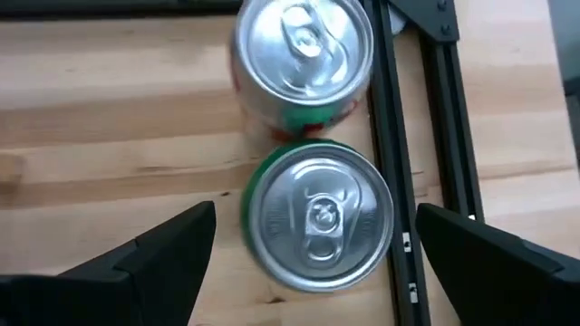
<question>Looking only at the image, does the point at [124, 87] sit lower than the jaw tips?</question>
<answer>No</answer>
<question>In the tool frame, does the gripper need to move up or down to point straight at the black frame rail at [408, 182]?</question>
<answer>Down</answer>
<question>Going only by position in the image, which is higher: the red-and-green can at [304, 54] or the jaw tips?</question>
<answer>The red-and-green can at [304, 54]</answer>
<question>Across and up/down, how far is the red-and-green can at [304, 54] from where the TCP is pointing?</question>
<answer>0.7cm left, 5.5cm up</answer>
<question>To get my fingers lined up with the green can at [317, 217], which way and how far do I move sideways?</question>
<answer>0.3cm left</answer>
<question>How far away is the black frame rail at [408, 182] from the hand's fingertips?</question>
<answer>Around 13.9cm</answer>
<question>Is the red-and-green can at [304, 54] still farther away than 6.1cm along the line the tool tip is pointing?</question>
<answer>No</answer>
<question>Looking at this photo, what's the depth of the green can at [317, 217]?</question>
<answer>Around 10.4cm</answer>
